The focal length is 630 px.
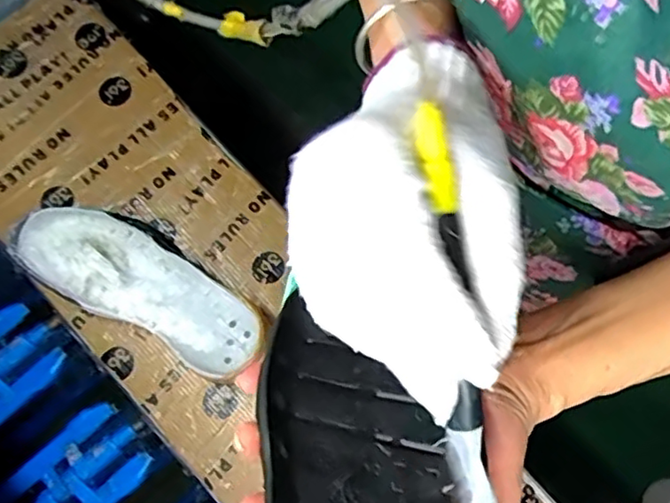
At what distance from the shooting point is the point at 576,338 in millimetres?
311

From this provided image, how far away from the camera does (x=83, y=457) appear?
653mm

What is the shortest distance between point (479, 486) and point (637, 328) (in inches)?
5.35

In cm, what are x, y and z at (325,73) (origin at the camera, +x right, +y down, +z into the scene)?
(-1.3, -34.8, 128.2)

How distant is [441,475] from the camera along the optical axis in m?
0.266

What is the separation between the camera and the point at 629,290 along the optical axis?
12.78 inches

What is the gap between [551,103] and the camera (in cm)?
25.3

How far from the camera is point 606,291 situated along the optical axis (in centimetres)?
33.0

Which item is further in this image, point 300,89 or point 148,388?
point 300,89

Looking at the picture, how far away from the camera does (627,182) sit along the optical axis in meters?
0.257

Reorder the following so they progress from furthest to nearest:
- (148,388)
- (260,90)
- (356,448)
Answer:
(260,90)
(148,388)
(356,448)

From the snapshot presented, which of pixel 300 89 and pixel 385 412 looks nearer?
pixel 385 412

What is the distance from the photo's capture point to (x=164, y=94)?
28.40 inches

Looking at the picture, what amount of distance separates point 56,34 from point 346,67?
0.655 meters

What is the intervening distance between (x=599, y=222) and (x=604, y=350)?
95mm

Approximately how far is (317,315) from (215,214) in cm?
45.0

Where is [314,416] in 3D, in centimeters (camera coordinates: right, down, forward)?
(-0.8, 7.3, 27.7)

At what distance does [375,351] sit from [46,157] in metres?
0.590

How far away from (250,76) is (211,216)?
0.541 m

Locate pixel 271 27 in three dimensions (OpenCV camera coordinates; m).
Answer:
(-0.043, -0.157, 0.467)

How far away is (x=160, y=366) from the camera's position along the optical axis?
0.644 m

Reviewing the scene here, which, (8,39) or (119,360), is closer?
(119,360)

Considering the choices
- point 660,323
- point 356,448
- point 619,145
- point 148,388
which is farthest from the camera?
point 148,388
